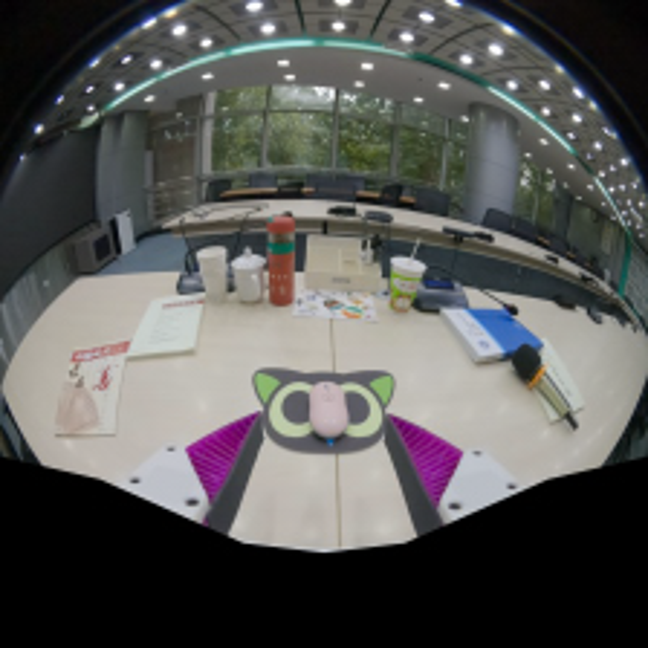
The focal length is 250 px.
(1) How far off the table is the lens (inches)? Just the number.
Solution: 13.4
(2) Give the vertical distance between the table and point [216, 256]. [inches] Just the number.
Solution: 5.2
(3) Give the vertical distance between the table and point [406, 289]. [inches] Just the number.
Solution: 3.0
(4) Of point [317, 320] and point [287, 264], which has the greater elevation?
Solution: point [287, 264]
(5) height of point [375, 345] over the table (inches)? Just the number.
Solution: 0.0
